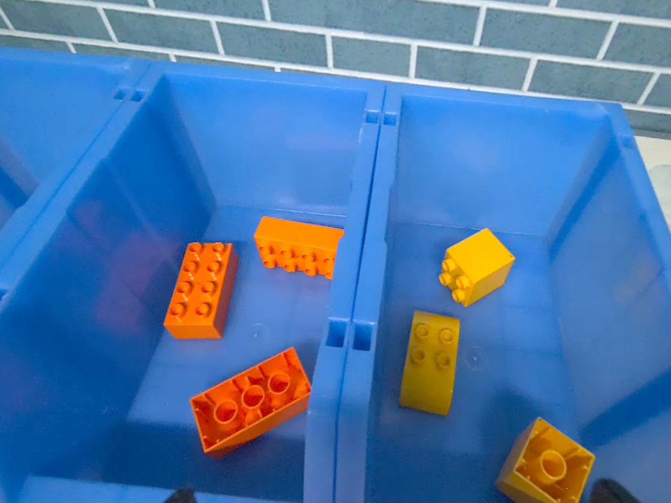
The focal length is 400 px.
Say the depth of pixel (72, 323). 21.6 centimetres.
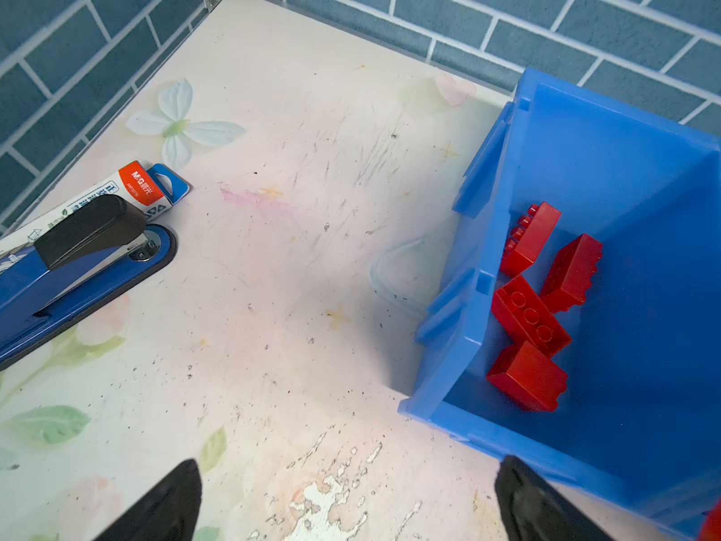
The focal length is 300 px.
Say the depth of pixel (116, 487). 19.5 centimetres.
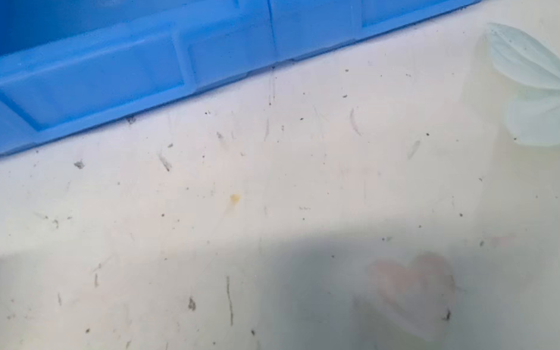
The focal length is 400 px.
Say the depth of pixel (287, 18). 18.7 centimetres.
